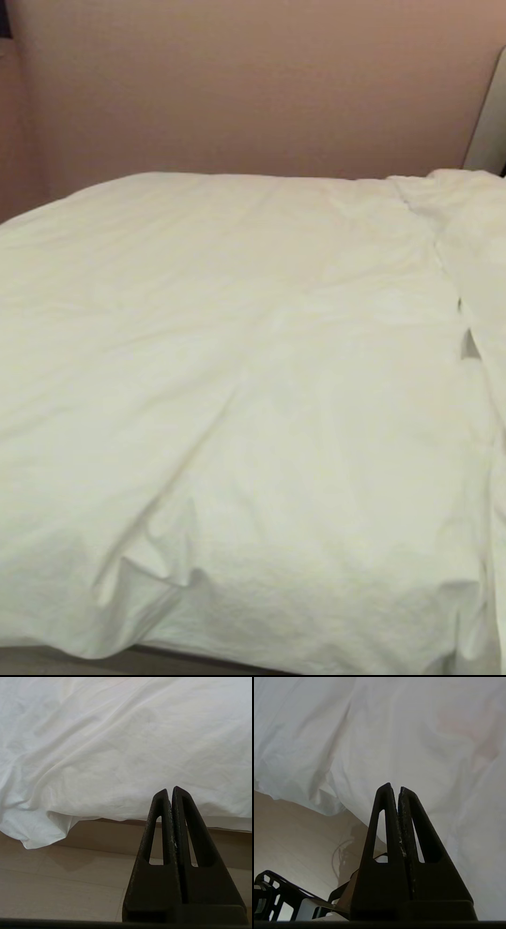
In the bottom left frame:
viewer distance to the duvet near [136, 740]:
35.9 centimeters
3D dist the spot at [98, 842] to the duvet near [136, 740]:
57.1 centimeters
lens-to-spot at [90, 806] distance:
40.2 centimeters
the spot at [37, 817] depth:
49.8 centimeters
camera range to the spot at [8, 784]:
46.4 centimeters
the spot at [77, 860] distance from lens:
91.0 centimeters
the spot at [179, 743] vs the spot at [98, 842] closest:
The spot at [179, 743]
